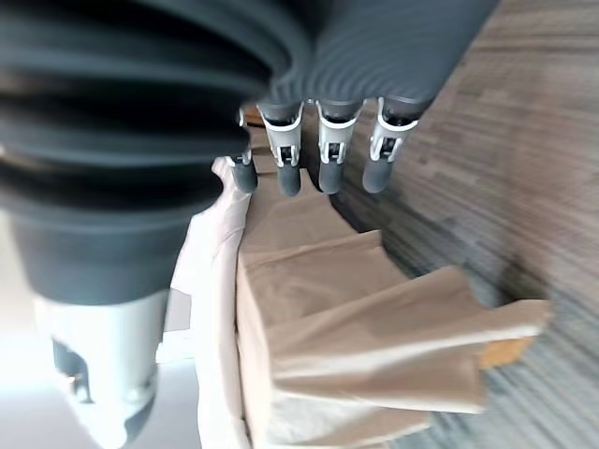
- How far is the point at 140,228 from me, looking through this camera (cm)?
- I'd say 6.2 cm.
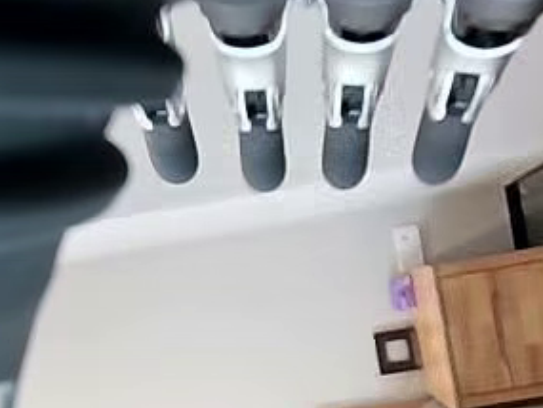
- How far is the point at 277,342 from me, looking through this camera (cm)?
- I'd say 159.7 cm.
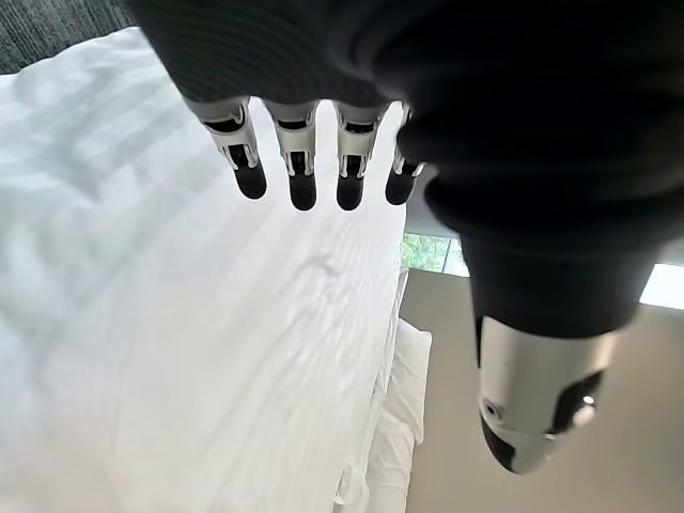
- How far is the point at 337,61 from me, looking through this camera (cm)?
- I'd say 6.2 cm.
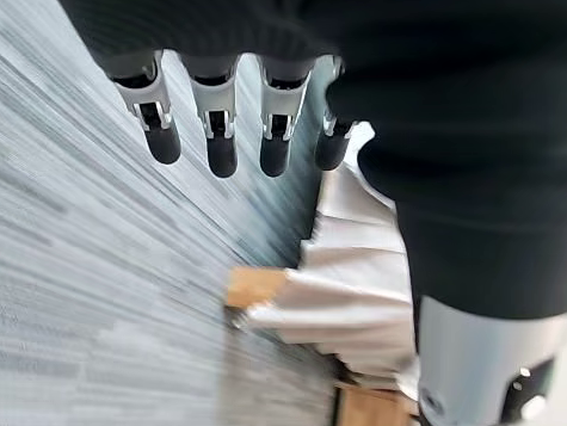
- How far is the point at 461,417 from me, looking through this camera (cm)?
- I'd say 11.8 cm.
